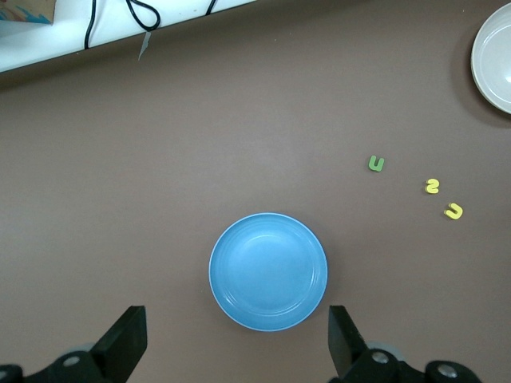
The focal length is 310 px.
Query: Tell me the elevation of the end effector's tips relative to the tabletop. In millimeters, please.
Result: 377
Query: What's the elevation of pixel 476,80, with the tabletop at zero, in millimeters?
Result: 17
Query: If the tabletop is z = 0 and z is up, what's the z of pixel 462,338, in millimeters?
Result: 0
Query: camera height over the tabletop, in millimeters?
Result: 542
